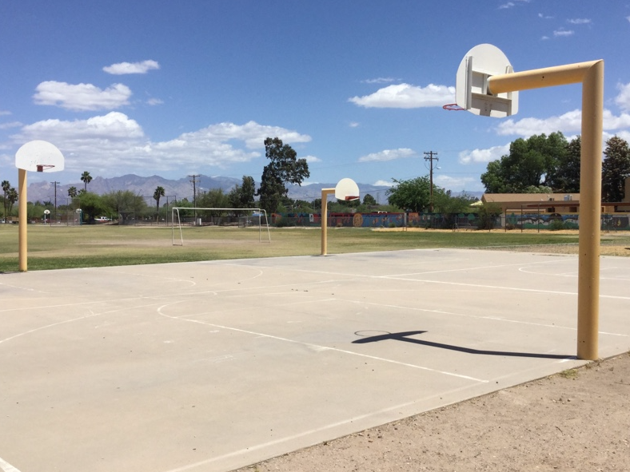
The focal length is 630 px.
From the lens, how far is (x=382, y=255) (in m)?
25.8

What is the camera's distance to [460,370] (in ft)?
23.6

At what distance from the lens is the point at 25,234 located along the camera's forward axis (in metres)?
19.7

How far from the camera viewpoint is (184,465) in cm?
449

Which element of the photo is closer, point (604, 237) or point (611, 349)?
point (611, 349)

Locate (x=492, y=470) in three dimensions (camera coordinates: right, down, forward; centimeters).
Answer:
(123, 163, 442)

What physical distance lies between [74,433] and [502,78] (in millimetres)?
6843

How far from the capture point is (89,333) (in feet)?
31.1

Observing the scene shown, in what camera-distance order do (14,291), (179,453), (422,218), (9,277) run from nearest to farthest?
(179,453), (14,291), (9,277), (422,218)

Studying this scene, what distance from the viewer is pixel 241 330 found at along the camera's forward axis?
9658 millimetres

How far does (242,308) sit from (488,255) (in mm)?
17347

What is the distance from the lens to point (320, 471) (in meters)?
4.38

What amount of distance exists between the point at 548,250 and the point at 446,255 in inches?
300

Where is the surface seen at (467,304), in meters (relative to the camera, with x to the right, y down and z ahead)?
(2.99, 1.35, 12.38)

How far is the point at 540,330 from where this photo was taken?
969 centimetres

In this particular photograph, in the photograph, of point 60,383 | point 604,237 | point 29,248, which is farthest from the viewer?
point 604,237

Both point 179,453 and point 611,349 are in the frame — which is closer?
point 179,453

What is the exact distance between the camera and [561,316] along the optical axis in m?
10.9

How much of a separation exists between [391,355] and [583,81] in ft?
13.8

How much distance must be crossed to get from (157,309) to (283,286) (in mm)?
4192

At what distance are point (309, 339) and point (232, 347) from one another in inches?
45.7

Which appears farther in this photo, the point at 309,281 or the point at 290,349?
the point at 309,281

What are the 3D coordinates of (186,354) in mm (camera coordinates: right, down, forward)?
(-1631, 1514, 8007)
